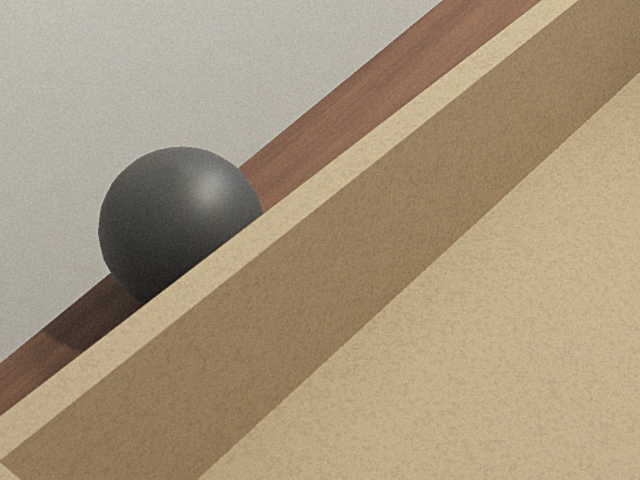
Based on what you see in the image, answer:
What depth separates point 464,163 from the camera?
39.4 centimetres

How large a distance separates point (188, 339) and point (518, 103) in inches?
6.62

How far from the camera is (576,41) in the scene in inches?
16.73

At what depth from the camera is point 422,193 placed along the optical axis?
14.88 inches

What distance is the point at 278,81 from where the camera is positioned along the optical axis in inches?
40.69

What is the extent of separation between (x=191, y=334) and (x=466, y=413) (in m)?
0.10

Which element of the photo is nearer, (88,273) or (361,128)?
(361,128)

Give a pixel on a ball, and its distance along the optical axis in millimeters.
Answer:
(171,216), 359 millimeters

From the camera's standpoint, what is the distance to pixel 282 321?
0.34m

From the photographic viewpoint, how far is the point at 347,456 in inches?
13.76

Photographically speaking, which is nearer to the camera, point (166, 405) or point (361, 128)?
point (166, 405)

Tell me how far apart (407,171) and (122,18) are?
0.51 meters

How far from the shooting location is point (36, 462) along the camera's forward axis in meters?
0.27

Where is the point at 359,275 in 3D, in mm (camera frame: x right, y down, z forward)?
(13, 12, 368)

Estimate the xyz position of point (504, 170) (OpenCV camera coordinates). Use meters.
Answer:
(0.070, -0.026, 0.426)

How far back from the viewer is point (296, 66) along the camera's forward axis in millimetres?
1049

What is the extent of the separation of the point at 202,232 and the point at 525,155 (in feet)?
0.47

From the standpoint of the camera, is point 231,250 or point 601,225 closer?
point 231,250
